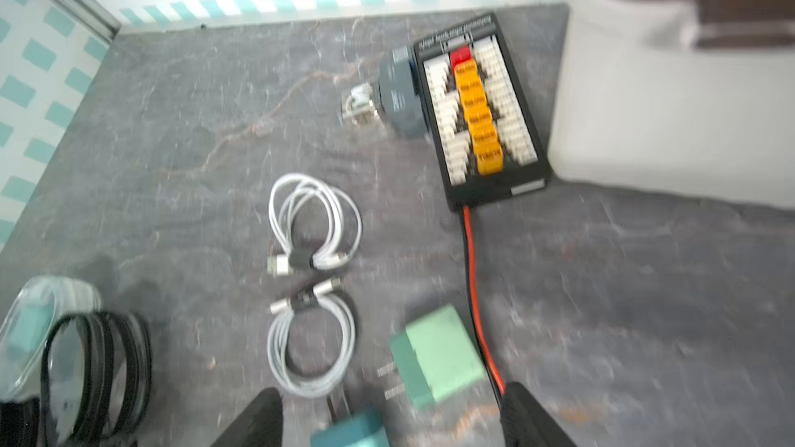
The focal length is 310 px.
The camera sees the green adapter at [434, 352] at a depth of 18.1 centimeters.
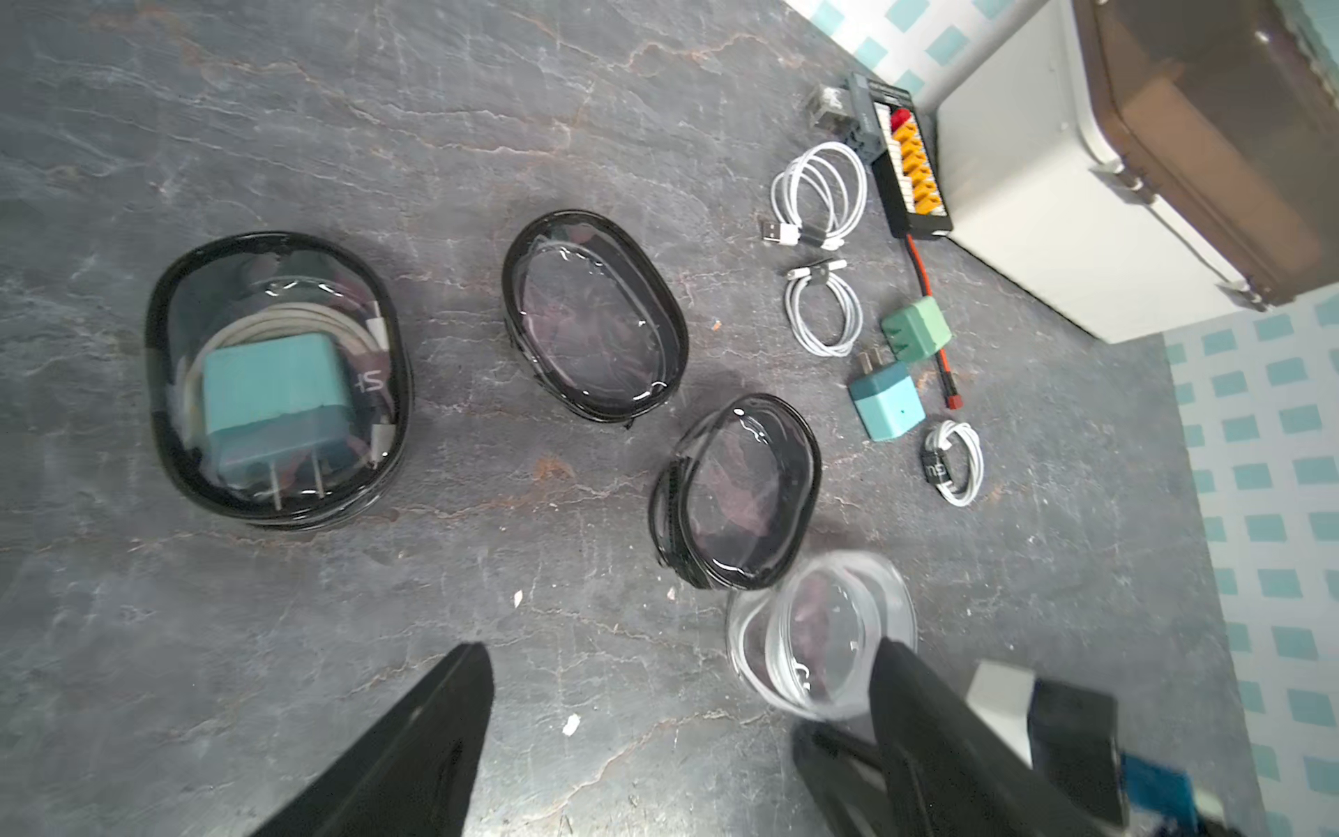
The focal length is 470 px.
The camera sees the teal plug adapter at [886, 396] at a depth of 33.0 centimeters.
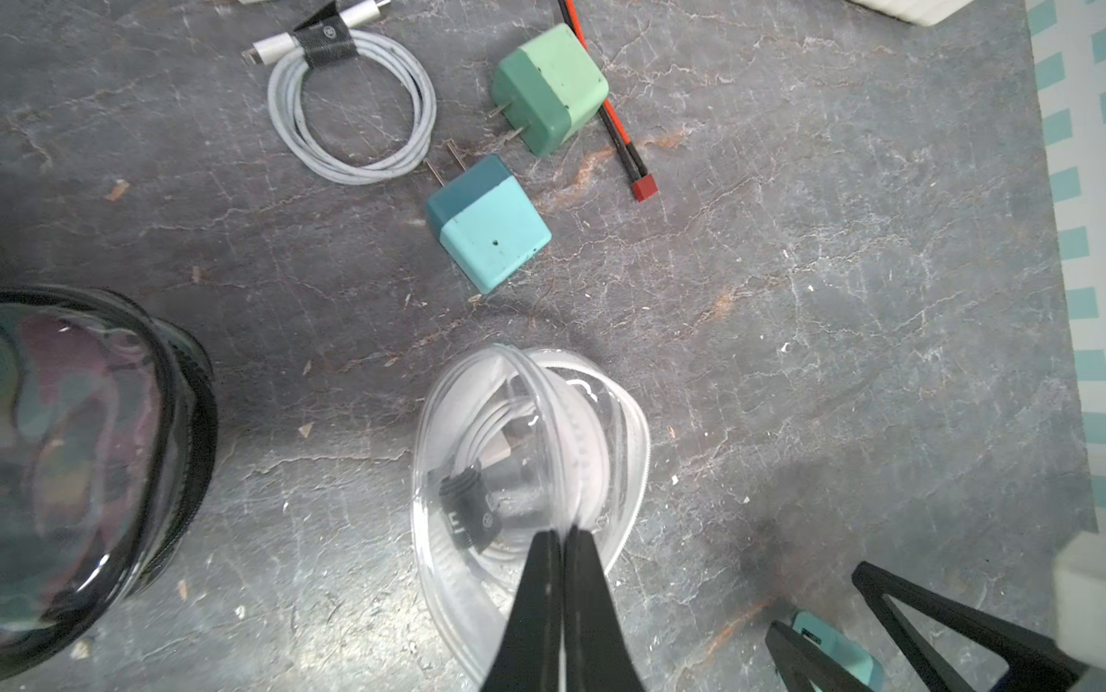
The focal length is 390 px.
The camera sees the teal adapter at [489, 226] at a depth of 17.1 centimeters.
